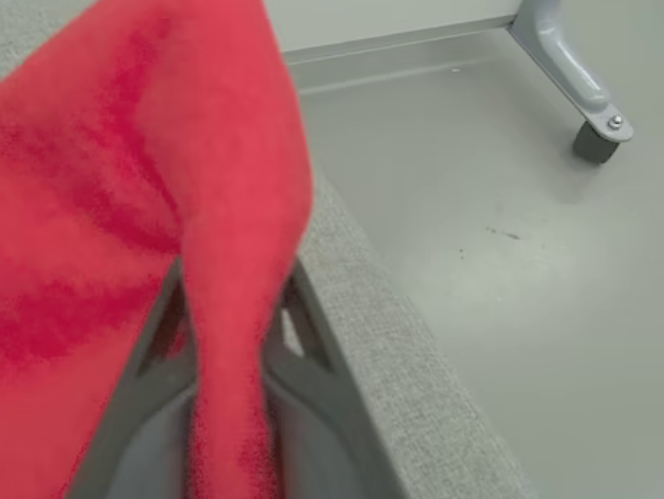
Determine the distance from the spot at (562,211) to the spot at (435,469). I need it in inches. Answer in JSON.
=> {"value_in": 25.3}
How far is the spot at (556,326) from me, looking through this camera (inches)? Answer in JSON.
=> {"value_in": 27.9}
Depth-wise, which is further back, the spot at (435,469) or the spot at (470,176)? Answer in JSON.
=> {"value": "spot at (470,176)"}
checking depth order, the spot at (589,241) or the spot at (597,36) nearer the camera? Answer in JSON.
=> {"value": "spot at (589,241)"}
